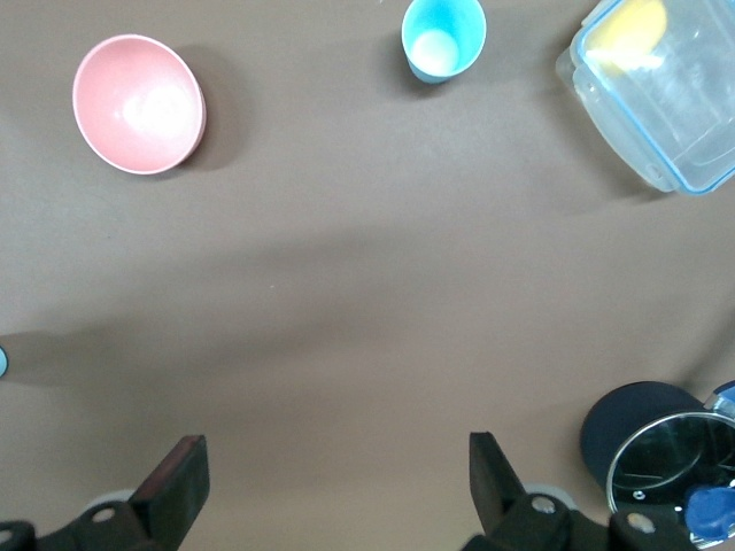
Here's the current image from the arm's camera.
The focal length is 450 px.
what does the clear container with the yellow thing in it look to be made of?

clear plastic

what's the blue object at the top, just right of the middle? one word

cup

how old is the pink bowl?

can't tell from the photo

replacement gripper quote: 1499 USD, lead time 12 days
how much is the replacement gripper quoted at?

1499 USD

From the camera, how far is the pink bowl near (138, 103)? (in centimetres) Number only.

49.2

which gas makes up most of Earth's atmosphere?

nitrogen

